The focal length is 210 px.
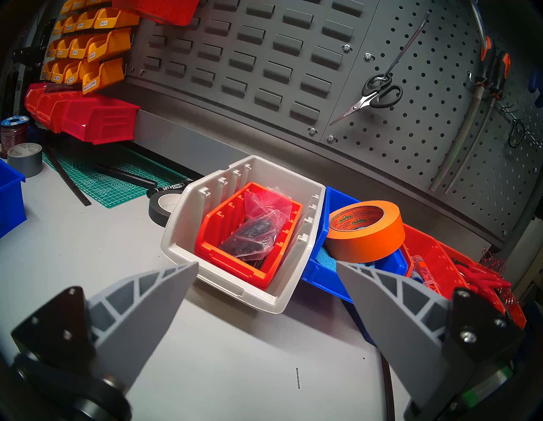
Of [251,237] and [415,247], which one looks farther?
[415,247]

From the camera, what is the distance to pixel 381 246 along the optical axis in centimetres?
23.4

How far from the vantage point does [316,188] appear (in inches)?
14.52

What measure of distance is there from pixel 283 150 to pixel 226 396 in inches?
15.40

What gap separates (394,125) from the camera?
0.330 metres

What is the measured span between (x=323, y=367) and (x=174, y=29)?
658mm

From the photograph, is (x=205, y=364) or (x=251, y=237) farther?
(x=251, y=237)

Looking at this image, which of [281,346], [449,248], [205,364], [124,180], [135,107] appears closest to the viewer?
[205,364]

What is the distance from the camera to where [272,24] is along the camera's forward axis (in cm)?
32.3

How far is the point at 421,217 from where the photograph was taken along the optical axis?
373mm

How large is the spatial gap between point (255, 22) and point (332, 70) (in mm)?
168

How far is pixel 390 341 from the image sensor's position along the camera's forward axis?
0.066m

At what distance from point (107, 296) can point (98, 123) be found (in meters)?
0.443

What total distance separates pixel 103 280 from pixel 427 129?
1.784 feet

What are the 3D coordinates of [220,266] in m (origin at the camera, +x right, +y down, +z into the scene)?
(-0.056, 0.070, 0.245)

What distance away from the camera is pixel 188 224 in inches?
9.26

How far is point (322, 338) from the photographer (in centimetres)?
28.0

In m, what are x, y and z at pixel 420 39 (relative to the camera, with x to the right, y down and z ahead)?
(0.255, -0.283, 0.265)

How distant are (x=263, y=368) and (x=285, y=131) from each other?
1.239 ft

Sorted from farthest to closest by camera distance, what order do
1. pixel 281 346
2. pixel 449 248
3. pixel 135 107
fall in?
pixel 135 107
pixel 449 248
pixel 281 346

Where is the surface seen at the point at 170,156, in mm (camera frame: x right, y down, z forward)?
(-217, -116, 446)

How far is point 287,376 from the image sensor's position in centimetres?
21.7

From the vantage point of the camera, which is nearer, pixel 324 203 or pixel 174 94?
pixel 324 203
